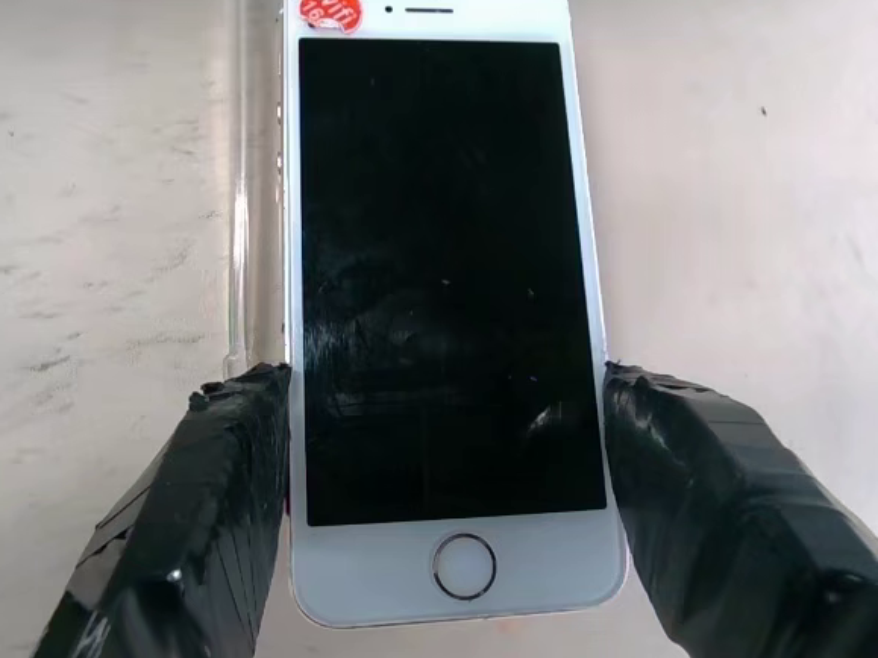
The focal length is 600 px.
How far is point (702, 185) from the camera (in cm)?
12.3
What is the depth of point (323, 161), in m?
0.105
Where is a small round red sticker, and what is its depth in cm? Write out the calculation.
Pixel: (326, 5)
Edge pixels: (301, 1), (361, 11)
Size in pixels = √((361 - 301)² + (11 - 1)²) = 61 px
Real size ≈ 1.1 cm
Distance from the camera = focal length × real size / size in pixels = 600 × 1.1 / 61 = 10.8 cm
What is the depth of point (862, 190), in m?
0.131
